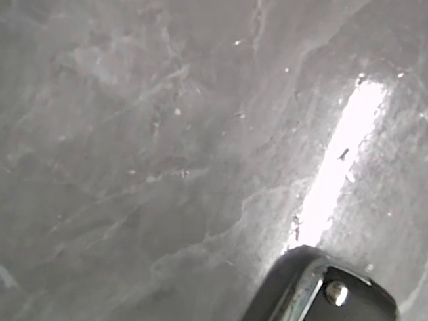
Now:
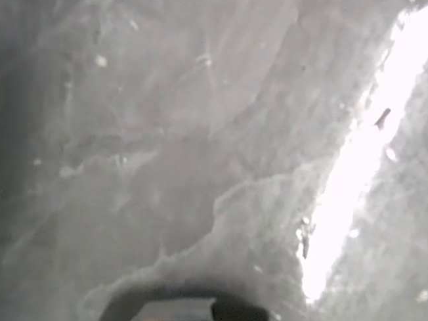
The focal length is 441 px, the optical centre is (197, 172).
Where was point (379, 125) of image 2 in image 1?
[341, 158]
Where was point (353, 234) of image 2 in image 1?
[326, 226]
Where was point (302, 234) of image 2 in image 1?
[295, 225]
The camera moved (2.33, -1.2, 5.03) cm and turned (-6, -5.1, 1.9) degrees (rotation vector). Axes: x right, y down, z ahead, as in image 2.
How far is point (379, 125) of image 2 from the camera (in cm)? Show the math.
In image 1: (341, 158)
Lens distortion: small
Without the rotation = (341, 158) rotated by (6, 5.1, -1.9) degrees = (386, 104)
Shift in y = 104 − 125 = -21 px
Pixels from centre = 104 − 172 = -68 px
Depth = (focal length × move down − pixels from centre × move ahead) / shift = (441 × (-1.2) − (-68) × 5.03) / (-21) = (-529.2 − (-342.04)) / (-21) = -187.16 / (-21) = 8.9 cm
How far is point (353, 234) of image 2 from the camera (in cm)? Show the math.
In image 1: (326, 226)
Lens distortion: small, but non-square pixels can throw off triangulation
Depth ≈ 9.0 cm
